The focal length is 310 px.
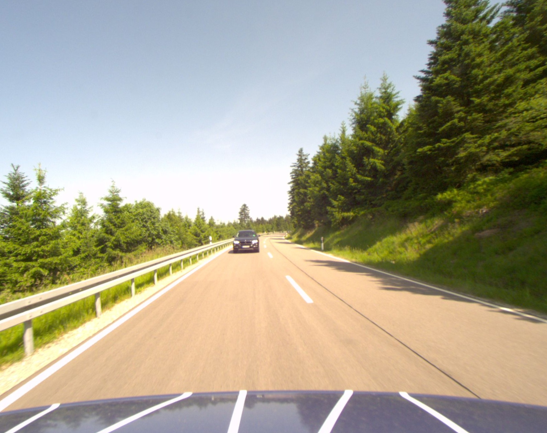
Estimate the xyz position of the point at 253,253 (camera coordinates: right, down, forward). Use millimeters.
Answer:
(-1631, 2782, 23304)

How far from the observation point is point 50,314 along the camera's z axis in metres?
4.30

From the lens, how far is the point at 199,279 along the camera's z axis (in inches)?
435

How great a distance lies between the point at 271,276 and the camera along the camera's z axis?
37.6ft

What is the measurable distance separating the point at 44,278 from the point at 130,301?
11.9 meters

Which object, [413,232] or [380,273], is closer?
[380,273]

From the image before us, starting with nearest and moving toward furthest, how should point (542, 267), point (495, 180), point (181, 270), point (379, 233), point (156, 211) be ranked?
point (542, 267)
point (181, 270)
point (495, 180)
point (379, 233)
point (156, 211)

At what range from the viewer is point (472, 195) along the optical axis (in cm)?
1609

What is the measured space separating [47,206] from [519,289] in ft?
67.5

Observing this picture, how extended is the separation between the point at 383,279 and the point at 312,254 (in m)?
10.2

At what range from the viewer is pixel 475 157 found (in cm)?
1632

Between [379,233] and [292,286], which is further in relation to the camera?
[379,233]

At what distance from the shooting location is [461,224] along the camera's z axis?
576 inches

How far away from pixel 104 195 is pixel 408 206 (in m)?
21.0

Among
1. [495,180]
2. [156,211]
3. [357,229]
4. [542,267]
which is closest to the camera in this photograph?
[542,267]

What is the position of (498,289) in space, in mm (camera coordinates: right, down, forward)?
(6240, 2068, 9343)

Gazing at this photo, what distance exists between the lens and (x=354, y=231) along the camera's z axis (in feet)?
87.8

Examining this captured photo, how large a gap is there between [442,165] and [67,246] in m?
22.7

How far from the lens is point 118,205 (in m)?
21.7

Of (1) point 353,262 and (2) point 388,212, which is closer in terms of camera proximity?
(1) point 353,262

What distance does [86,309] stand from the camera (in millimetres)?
5875

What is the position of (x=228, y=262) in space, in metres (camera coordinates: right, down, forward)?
(-2.55, 2.55, 16.96)

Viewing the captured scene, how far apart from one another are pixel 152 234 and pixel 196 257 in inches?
509
